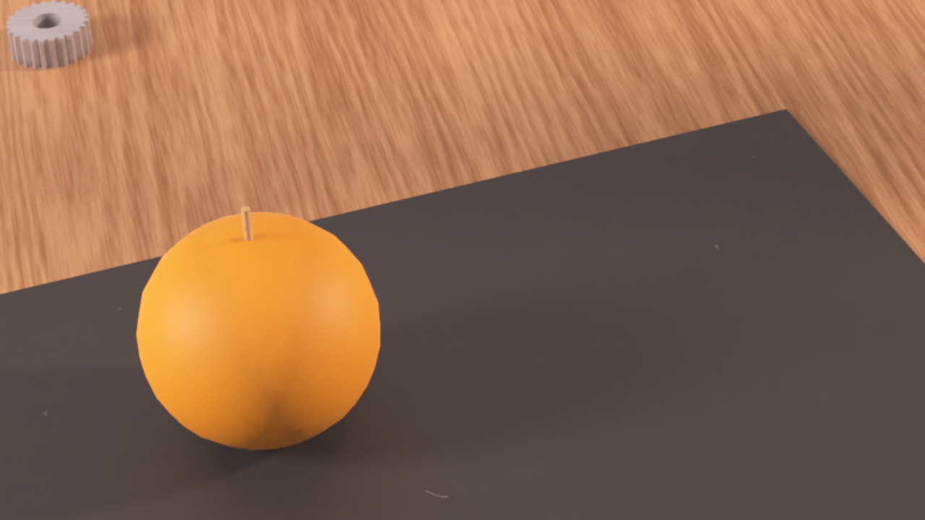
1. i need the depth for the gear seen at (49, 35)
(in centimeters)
93.2 centimetres
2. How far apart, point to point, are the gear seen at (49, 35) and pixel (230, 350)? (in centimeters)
26.1 centimetres
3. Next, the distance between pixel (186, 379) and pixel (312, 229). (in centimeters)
5.7 centimetres
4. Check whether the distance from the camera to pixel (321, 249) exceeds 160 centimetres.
no
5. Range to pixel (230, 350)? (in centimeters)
70.9 centimetres
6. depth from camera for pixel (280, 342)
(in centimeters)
71.0 centimetres
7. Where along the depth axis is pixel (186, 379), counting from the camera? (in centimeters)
71.7 centimetres
